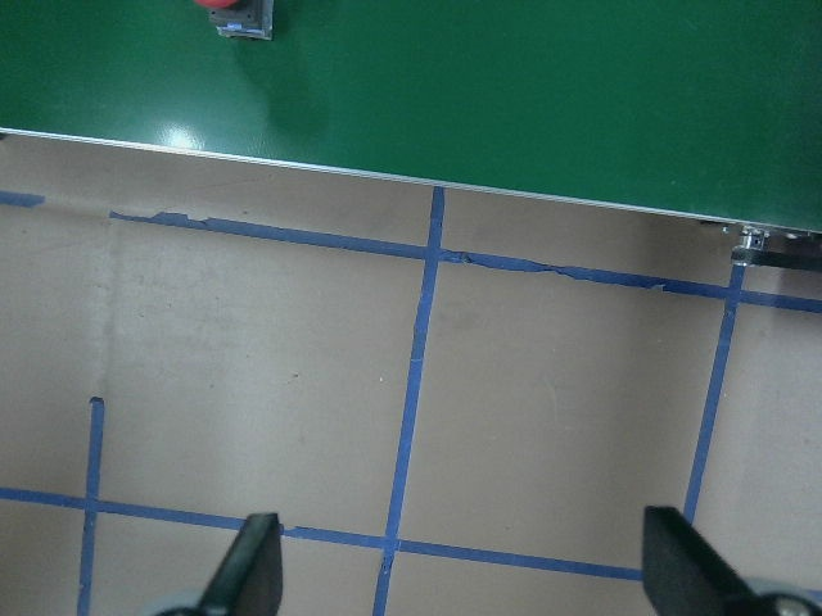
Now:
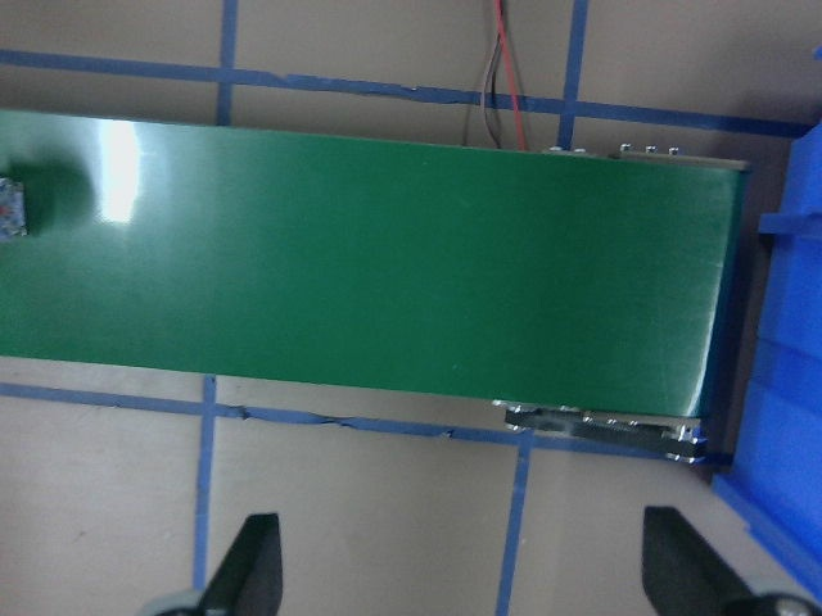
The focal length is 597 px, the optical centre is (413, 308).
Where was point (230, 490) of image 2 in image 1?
[446, 335]
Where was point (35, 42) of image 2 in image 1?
out of view
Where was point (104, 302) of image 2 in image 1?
[390, 112]
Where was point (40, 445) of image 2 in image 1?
[265, 285]
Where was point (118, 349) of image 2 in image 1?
[398, 159]
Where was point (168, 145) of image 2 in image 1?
out of view
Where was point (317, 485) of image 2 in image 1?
[531, 333]
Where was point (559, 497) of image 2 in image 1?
[761, 352]
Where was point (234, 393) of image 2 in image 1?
[458, 238]
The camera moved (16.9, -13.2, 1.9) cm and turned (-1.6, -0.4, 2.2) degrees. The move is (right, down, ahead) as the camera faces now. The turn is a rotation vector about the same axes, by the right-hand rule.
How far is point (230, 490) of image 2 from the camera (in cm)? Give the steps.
Same point in image 1: (446, 335)
Lens distortion: small
Corrected for the turn = (446, 335) rotated by (1.6, 0.4, -2.2) degrees = (451, 317)
Disparity in x = 451 − 230 = 221 px
Pixels from centre = 451 − 413 = 38 px
Depth = (focal length × move right − pixels from centre × move ahead) ÷ disparity = (597 × 16.9 − 38 × 1.9) ÷ 221 = (10089.3 − 72.2) ÷ 221 = 10017.1 ÷ 221 = 45.3 cm
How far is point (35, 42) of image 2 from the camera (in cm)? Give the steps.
Same point in image 1: out of view, so can't triangulate
Depth by eye ≈ 40.6 cm
